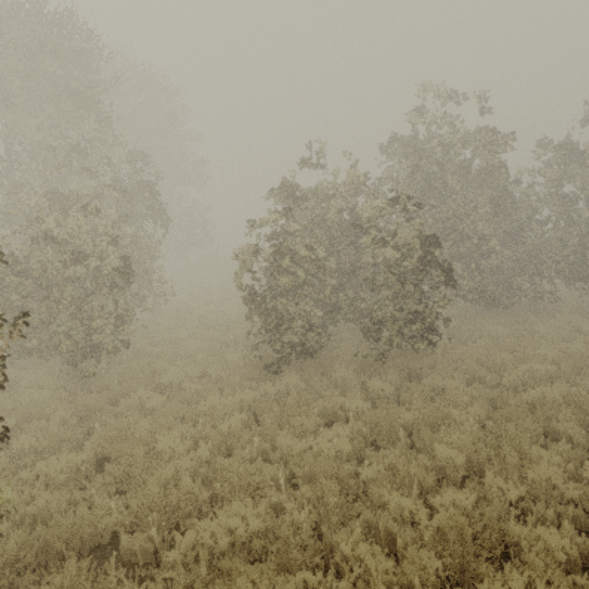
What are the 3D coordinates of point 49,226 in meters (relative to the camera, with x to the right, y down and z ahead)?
(-4.90, -1.37, 9.25)

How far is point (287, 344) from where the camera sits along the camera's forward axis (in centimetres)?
1098

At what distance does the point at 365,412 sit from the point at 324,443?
2.08 m

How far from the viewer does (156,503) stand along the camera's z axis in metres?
6.10

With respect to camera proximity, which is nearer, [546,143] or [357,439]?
[357,439]

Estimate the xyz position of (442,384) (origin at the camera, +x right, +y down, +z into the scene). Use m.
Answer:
(3.13, 1.88, 10.41)

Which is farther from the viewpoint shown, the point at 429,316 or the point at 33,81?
the point at 33,81

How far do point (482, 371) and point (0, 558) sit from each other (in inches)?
374

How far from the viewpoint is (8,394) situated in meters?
11.1

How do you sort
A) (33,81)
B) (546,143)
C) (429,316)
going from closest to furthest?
(429,316) → (33,81) → (546,143)

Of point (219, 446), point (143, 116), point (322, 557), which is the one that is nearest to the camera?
point (322, 557)

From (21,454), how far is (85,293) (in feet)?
13.2

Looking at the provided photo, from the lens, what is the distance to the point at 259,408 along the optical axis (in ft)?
30.6

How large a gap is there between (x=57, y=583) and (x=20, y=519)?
195cm

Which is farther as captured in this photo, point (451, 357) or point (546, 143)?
point (546, 143)

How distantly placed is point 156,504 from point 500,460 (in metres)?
4.84

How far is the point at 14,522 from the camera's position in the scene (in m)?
6.22

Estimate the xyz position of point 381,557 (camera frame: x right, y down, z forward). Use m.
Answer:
(0.84, 2.55, 4.86)

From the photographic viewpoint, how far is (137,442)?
7881 millimetres

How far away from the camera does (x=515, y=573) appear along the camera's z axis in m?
4.77

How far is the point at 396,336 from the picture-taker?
35.2 feet

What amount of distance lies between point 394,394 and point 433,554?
16.7ft

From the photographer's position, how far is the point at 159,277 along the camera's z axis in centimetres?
1727
